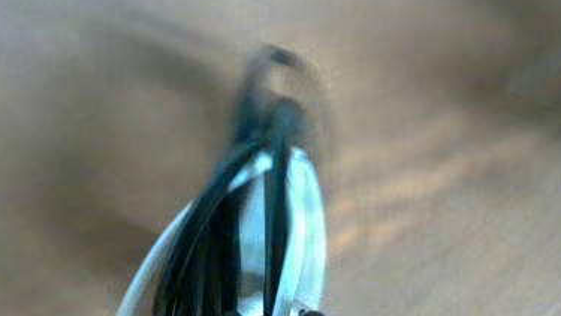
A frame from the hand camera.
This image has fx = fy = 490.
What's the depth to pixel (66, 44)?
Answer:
7.2 inches
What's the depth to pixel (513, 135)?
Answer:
8.6 inches
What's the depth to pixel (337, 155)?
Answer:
7.7 inches
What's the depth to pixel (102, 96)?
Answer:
7.1 inches
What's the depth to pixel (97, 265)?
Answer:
6.5 inches
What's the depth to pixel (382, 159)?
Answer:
7.9 inches
